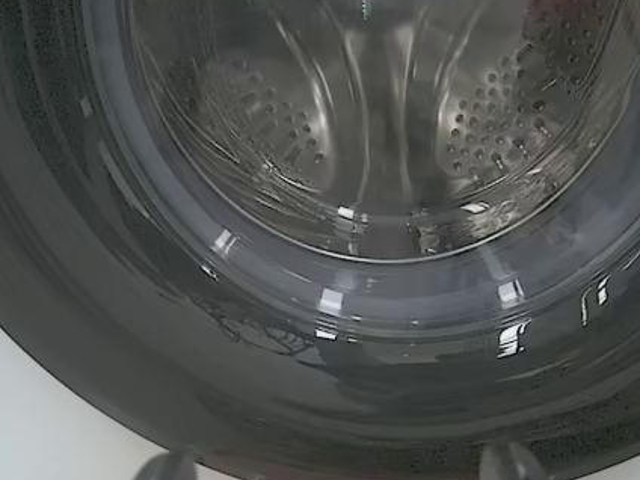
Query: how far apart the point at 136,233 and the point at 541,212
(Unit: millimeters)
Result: 202 millimeters.
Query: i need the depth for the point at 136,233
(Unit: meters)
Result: 0.363 meters.
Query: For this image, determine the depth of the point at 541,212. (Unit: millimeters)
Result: 377 millimeters.
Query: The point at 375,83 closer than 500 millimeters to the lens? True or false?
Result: True.
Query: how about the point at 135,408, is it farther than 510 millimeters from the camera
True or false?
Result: False.
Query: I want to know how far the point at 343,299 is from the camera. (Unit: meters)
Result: 0.389 meters.
